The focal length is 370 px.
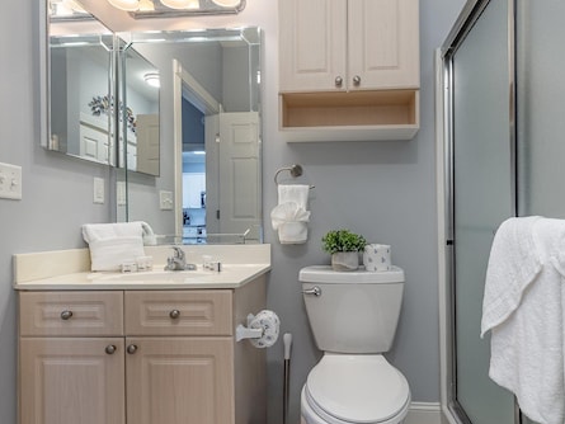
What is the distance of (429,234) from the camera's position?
1.71m

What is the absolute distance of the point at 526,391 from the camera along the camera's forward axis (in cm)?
66

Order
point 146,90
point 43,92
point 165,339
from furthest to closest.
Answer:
point 146,90 → point 43,92 → point 165,339

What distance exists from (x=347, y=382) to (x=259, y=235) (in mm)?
811

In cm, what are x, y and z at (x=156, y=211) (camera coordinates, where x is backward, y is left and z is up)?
(-192, 62, 0)

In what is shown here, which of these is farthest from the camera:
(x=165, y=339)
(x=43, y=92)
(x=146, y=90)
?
(x=146, y=90)

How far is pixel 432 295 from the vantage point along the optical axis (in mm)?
1698

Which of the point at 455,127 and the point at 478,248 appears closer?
the point at 478,248

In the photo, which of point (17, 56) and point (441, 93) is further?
point (441, 93)

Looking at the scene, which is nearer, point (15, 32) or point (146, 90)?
point (15, 32)

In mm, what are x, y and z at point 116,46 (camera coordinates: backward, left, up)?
(-1942, 812, 817)

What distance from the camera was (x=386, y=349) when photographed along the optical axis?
1542 mm

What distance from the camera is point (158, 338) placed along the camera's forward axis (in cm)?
125

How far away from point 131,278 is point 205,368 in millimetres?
456

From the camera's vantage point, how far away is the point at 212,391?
1.22 meters

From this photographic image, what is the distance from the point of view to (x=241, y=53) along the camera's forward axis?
6.11 feet

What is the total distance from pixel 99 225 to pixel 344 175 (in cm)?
113

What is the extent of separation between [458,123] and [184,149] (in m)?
1.29

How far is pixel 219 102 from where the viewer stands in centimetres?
187

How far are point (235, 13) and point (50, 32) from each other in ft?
2.64

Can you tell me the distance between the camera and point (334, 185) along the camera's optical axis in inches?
70.6

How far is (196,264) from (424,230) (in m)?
1.11

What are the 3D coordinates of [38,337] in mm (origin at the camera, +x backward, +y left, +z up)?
(-1312, 808, -421)
